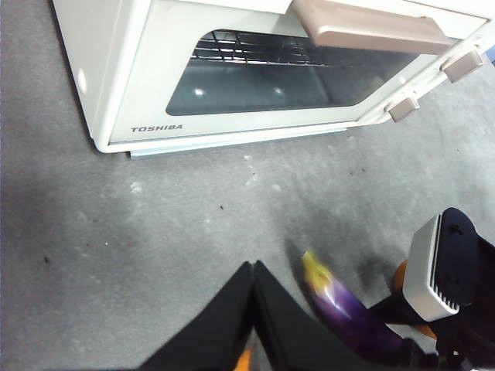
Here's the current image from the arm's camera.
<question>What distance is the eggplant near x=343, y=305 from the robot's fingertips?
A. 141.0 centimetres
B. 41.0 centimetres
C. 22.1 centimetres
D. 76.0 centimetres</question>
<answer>C</answer>
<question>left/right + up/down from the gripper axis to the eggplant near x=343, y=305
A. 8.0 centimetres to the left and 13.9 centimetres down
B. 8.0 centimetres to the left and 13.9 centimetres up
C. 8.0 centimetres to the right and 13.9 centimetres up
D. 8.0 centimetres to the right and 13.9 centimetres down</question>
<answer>D</answer>
